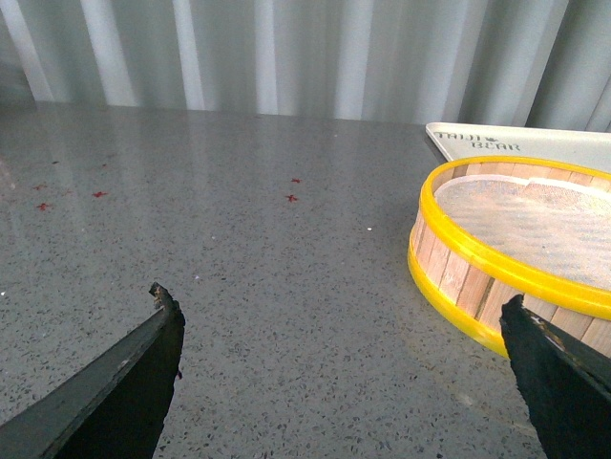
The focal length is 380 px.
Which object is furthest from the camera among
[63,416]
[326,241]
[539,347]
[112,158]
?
[112,158]

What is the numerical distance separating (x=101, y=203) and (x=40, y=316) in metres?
0.167

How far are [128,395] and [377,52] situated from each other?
0.683 meters

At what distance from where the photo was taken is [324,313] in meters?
0.268

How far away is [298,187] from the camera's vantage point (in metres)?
0.446

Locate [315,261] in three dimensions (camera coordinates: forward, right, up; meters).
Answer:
(0.322, 0.009, -0.022)

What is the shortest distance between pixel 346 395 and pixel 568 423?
14.8cm

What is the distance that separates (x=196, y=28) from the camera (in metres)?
0.634

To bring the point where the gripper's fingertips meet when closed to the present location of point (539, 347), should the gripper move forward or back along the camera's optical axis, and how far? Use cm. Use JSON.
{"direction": "back", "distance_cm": 1.8}

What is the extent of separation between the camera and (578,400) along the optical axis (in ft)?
0.246

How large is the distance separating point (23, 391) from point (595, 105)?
86.6 cm

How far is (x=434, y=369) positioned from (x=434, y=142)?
1.487 ft

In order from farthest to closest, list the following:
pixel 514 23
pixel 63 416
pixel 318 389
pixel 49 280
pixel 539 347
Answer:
pixel 514 23 → pixel 49 280 → pixel 318 389 → pixel 539 347 → pixel 63 416

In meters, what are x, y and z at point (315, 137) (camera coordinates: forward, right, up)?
(0.624, 0.017, 0.160)

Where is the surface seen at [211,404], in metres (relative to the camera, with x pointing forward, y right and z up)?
(0.205, -0.050, -0.091)

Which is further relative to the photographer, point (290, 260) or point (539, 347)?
point (290, 260)

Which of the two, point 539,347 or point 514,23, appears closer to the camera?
point 539,347

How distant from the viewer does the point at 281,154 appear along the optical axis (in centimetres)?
54.4

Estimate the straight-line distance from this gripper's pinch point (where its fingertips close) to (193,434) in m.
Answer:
0.134

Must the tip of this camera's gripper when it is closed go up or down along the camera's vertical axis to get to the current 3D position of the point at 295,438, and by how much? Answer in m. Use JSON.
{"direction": "down", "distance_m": 0.080}

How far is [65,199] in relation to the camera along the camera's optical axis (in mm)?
394

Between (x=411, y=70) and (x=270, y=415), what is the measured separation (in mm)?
638

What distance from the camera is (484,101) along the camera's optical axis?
686 millimetres

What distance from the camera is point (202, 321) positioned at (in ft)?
0.839

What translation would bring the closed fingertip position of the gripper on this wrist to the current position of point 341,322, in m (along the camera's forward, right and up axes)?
(0.159, 0.016, -0.038)

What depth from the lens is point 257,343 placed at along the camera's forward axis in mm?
242

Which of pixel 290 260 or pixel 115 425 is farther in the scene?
pixel 290 260
